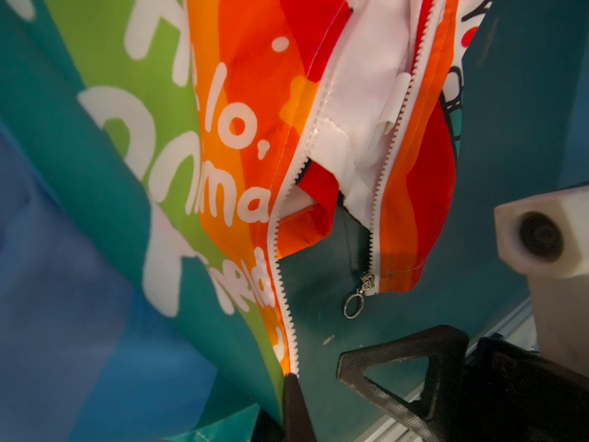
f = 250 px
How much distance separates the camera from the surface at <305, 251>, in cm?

~16.5 centimeters

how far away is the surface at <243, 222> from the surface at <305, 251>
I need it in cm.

~5.4 centimeters

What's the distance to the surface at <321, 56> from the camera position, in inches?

~4.9 inches

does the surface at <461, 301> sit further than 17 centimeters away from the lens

yep

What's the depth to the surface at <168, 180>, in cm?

~9.4 centimeters

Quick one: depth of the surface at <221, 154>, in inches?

~4.7 inches

